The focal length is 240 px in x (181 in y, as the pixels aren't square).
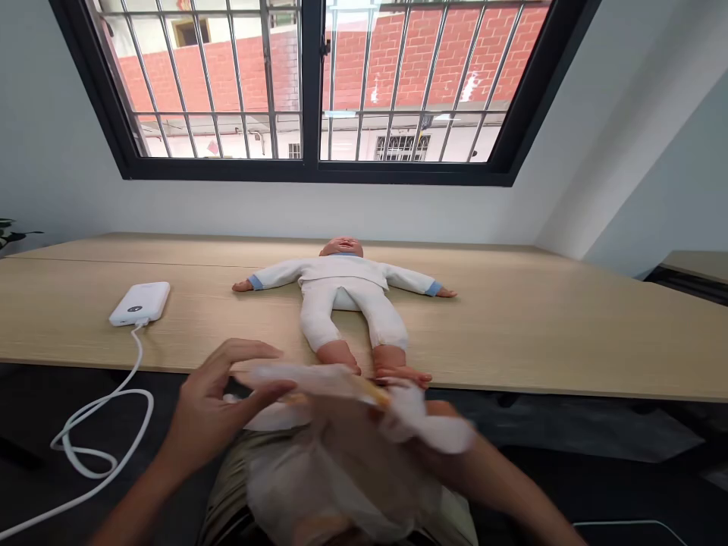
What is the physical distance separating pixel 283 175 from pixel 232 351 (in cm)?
90.8

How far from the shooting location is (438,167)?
0.970 m

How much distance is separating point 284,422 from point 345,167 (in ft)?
3.193

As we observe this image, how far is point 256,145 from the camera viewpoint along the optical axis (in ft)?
14.446

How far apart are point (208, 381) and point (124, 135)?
1.138 meters

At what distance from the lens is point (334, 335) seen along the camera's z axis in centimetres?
32.9

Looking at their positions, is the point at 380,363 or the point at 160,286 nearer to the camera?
the point at 380,363

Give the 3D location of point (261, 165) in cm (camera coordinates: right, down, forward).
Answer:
(-38.4, -52.9, 83.1)

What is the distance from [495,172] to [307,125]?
0.700 m

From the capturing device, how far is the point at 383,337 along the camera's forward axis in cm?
33.6

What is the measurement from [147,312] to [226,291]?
0.508ft

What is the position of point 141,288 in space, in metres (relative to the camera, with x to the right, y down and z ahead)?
(-0.434, 0.041, 0.395)

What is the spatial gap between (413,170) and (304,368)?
3.335 feet

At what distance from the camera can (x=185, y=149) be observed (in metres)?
4.315

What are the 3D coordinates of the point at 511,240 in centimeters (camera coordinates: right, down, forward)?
(61.0, -18.3, 116.2)

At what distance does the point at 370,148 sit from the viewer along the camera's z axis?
4.296 m

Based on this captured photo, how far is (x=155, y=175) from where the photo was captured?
0.765 metres

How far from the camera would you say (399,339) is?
33.5 cm

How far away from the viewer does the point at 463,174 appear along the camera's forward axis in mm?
995
